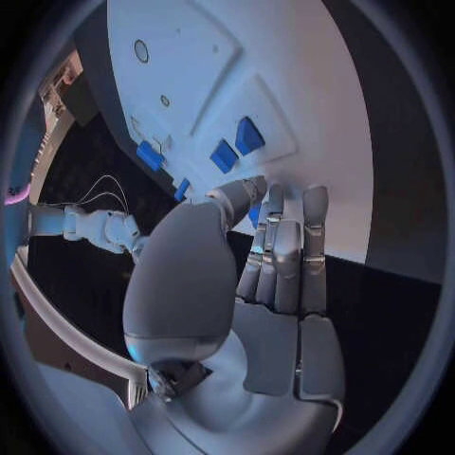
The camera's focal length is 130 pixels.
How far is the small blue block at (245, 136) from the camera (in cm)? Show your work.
Actual size: about 1.9 cm
Edges: (238, 125), (254, 149)
Size in pixels = sqrt((254 - 238)^2 + (149 - 125)^2) = 29 px
Depth = focal length * actual size / size in pixels = 130 * 1.9 / 29 = 8.5 cm
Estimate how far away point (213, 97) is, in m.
0.08
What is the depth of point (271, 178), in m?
0.13
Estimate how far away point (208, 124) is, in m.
0.11
